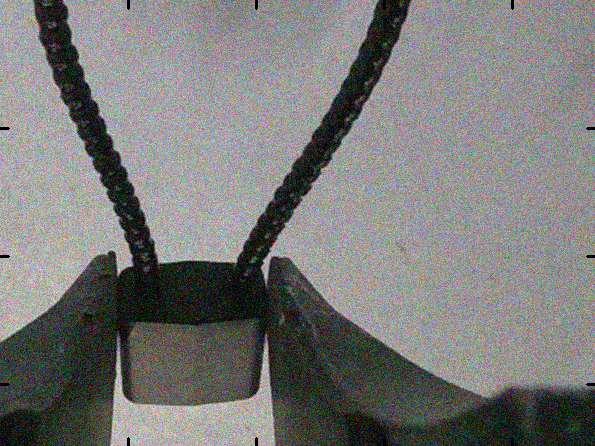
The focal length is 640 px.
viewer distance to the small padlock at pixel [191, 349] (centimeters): 14.2
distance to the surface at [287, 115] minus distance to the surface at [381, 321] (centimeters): -8.3
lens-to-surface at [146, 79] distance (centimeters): 17.3
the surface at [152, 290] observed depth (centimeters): 14.1
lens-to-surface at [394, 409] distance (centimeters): 6.8
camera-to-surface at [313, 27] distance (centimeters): 17.8
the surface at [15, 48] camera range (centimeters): 15.6
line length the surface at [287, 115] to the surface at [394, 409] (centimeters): 13.8
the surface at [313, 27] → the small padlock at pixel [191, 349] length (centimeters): 9.4
